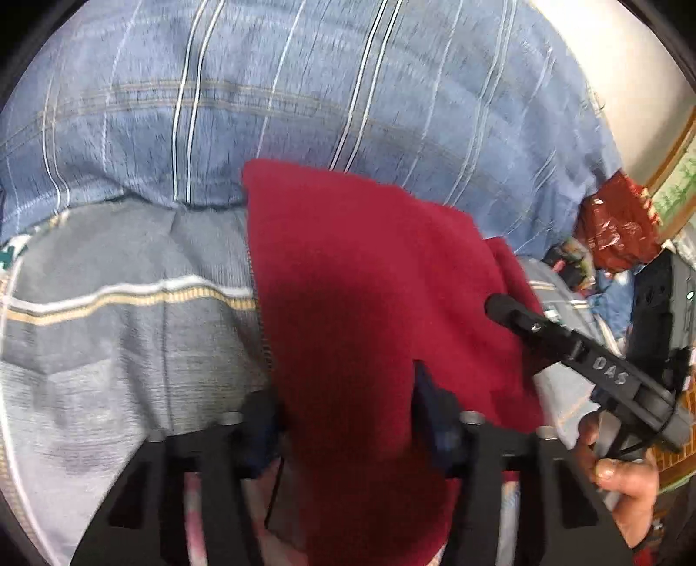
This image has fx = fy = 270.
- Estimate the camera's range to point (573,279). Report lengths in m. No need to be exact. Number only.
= 0.46
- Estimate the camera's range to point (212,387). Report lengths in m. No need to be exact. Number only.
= 0.13
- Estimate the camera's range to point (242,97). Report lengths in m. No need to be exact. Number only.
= 0.16
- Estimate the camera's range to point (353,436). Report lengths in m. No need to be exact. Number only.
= 0.09
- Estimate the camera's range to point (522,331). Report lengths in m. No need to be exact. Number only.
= 0.13
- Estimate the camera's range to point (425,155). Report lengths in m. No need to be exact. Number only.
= 0.26
